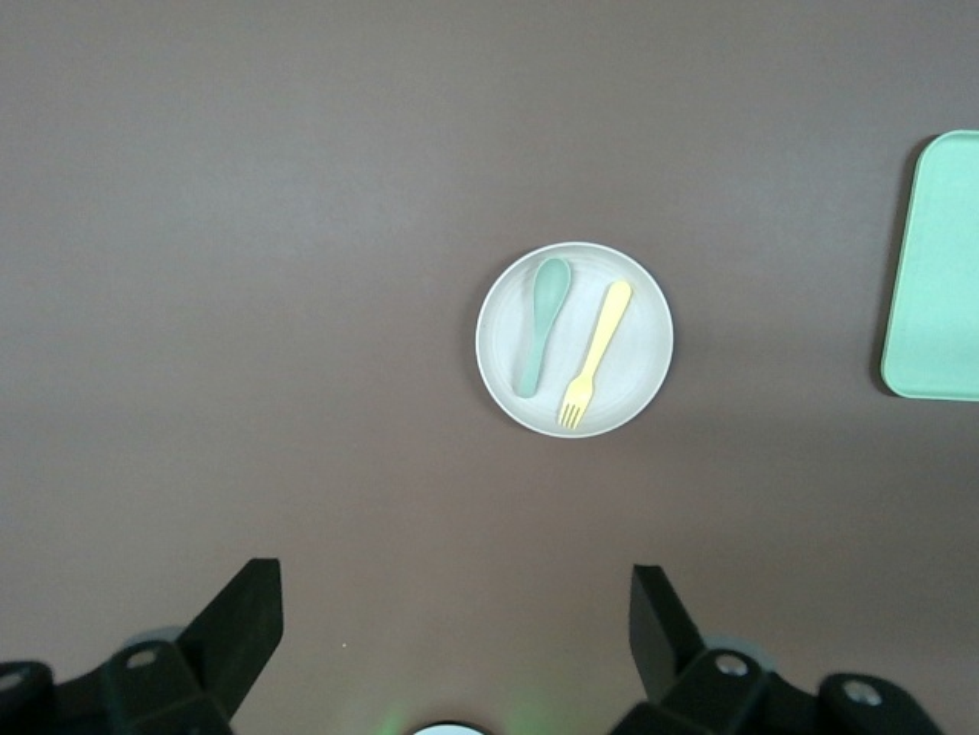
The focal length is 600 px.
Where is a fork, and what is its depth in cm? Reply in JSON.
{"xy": [578, 391], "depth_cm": 62.3}
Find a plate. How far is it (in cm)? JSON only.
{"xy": [630, 375], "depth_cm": 62.3}
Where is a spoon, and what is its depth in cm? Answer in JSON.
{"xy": [552, 279], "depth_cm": 59.8}
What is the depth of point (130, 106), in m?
0.587
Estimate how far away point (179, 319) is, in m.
0.625
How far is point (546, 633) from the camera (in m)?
0.684
